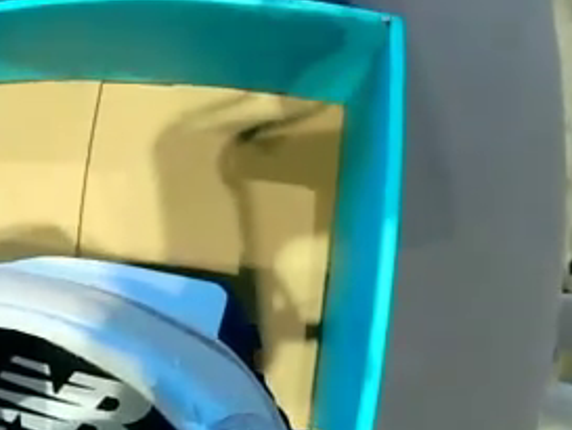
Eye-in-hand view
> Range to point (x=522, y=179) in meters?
0.384
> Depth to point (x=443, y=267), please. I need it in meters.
0.371
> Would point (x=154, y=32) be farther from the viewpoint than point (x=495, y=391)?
No
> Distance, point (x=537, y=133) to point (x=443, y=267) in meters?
0.175
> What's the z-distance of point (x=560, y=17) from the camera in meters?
1.265
